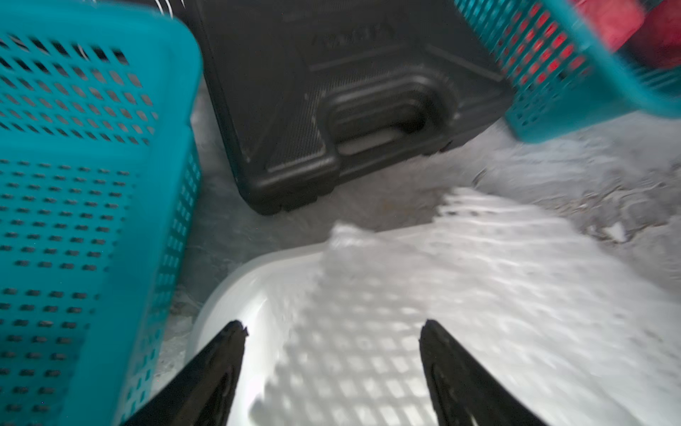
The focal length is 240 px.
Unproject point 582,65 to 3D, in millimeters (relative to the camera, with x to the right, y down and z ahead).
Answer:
(182, -94, 174)

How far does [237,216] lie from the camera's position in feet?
0.653

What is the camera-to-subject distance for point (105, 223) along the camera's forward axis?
18.5cm

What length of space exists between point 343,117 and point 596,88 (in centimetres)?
18.7

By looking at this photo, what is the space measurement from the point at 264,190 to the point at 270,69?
0.276ft

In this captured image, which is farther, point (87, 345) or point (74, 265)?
point (74, 265)

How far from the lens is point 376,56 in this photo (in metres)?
0.178

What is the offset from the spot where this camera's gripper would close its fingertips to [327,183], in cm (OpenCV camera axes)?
(-0.6, -6.3, 7.9)

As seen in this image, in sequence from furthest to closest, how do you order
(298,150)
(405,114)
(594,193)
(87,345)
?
(594,193)
(405,114)
(298,150)
(87,345)

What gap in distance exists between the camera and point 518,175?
0.241 m

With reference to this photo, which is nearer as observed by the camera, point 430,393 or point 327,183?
point 430,393

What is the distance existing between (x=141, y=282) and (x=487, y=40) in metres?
0.329

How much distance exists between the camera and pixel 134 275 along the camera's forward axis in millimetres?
92

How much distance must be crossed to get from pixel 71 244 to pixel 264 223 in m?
0.141

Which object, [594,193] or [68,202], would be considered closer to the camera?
[68,202]

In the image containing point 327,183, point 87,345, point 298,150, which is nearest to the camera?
point 87,345

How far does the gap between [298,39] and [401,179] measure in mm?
137

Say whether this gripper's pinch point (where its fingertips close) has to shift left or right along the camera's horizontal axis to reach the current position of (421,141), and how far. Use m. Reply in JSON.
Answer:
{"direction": "right", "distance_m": 0.068}

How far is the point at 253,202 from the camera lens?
0.158m

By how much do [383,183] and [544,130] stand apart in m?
0.164

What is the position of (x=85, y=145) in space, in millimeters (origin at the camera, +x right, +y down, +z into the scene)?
(-204, -43, 194)

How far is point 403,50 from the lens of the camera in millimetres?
183

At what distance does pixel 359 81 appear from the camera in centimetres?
17.0

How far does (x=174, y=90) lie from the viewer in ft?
0.378

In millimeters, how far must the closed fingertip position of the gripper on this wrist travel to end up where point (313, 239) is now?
108

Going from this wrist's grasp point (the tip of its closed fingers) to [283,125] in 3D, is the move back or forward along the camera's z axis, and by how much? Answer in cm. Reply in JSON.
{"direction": "forward", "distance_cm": 6.3}

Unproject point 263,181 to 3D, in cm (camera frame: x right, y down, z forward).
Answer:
(-4.5, -1.2, 14.9)
